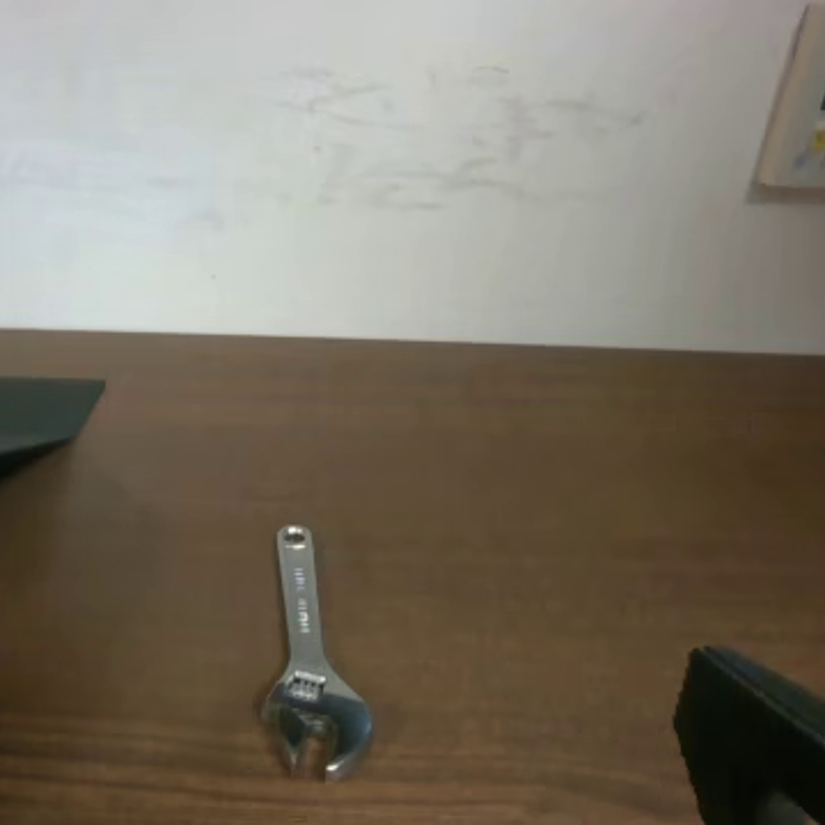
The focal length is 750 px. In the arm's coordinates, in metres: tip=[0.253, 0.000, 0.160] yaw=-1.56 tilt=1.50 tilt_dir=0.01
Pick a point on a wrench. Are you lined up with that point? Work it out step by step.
Wrench: at (312, 706)
Where the gripper would land, going straight down: below the picture
Gap right in the picture ≈ 0.002 m
Gap up in the picture ≈ 0.134 m
Picture right, in the arm's axes = (cos(yaw), sin(yaw)) = (cos(-1.56), sin(-1.56)) = (0.011, -1.000)
Picture up, in the arm's axes = (-sin(yaw), cos(yaw)) = (1.000, 0.011)
Move = gap right · picture right + gap up · picture up = 0.002 · (0.011, -1.000) + 0.134 · (1.000, 0.011) = (0.134, -0.001) m
Target = tip + move = (0.253, 0.000) + (0.134, -0.001) = (0.387, -0.001) m
Length of the move = √(0.134² + (-0.001)²) = 0.134 m
Lined up (within 0.02 m)? 0.134 ≥ 0.02, so no
